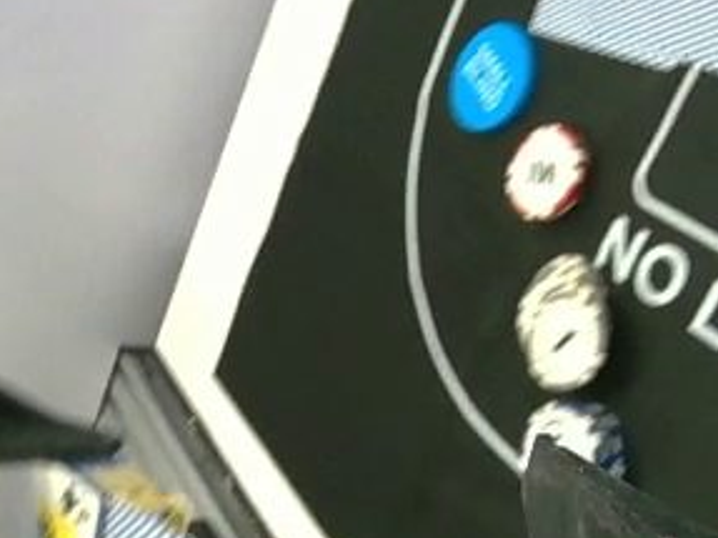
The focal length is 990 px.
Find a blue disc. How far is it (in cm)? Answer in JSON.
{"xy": [496, 68], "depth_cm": 46.2}
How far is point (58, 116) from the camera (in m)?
0.68
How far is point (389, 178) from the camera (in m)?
0.53
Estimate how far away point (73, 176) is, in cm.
71.0
